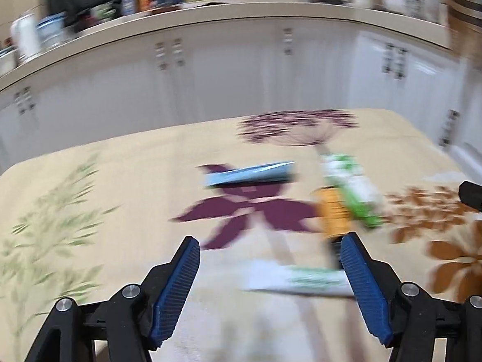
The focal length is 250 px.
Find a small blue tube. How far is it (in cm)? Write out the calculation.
Pixel: (281, 171)
Opposite edges: (205, 177), (293, 171)
Apparent span = √((293 − 205)² + (177 − 171)²) = 88 px
Physical span ≈ 9.2 cm
Distance = focal length × physical span / apparent span = 250 × 9.2 / 88 = 26.1 cm
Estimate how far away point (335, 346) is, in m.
0.13
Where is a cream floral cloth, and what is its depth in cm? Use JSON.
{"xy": [79, 222], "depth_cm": 20.8}
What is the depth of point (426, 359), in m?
0.04
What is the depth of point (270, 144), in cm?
31.0
